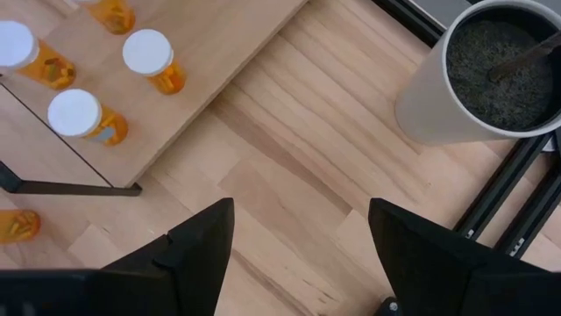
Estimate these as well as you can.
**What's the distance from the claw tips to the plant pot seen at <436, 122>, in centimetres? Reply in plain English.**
Measured at the fingertips, my distance to the plant pot seen at <436, 122> is 25.5 cm.

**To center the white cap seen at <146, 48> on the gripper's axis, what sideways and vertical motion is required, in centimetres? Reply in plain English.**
Depth aside, aligning with the white cap seen at <146, 48> needs a move of 13.8 cm to the left and 5.9 cm up.

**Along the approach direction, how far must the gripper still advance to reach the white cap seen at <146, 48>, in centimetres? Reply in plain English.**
Along where the gripper points, the separation between its tips and the white cap seen at <146, 48> is 19.6 cm.

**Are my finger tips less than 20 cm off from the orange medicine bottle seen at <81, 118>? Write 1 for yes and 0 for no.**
0

